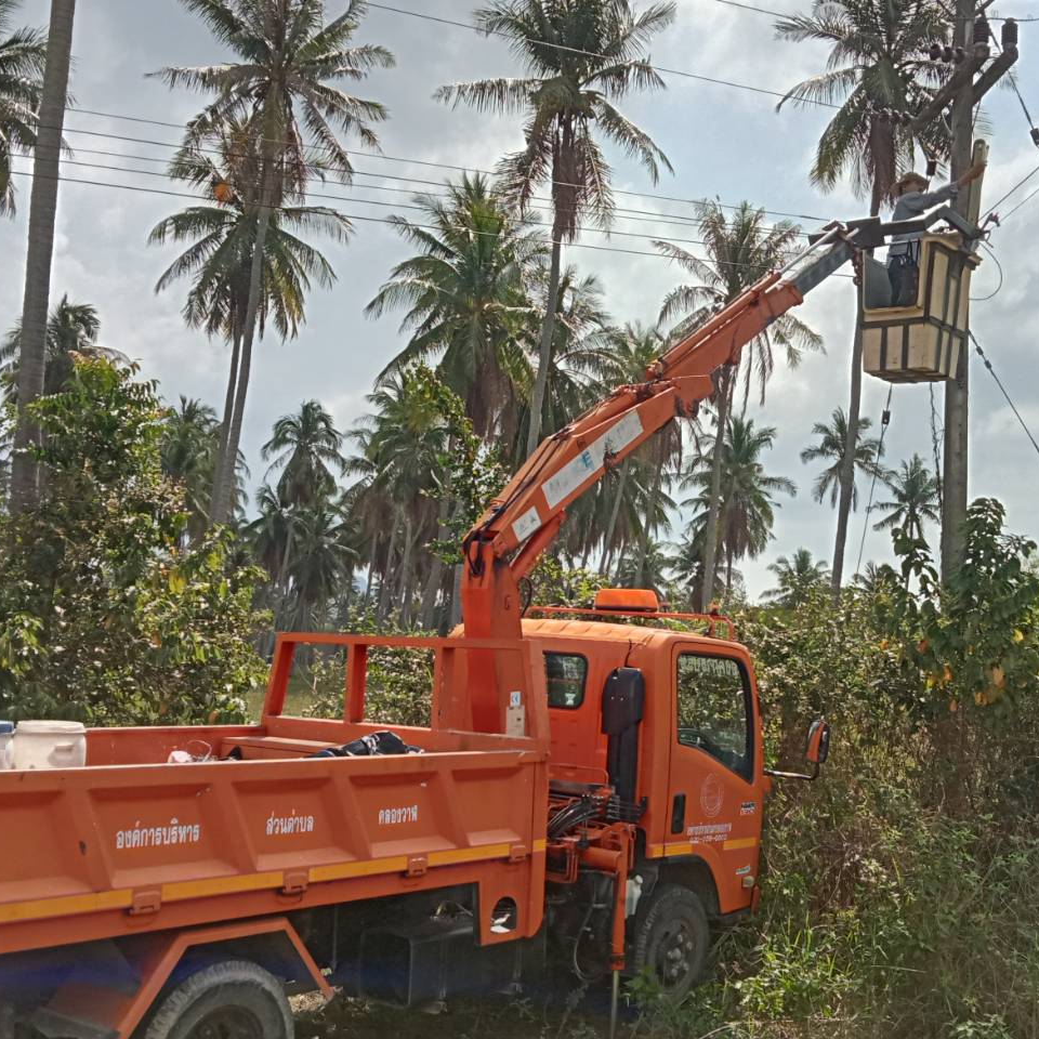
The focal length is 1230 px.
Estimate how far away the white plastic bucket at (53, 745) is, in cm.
506.6
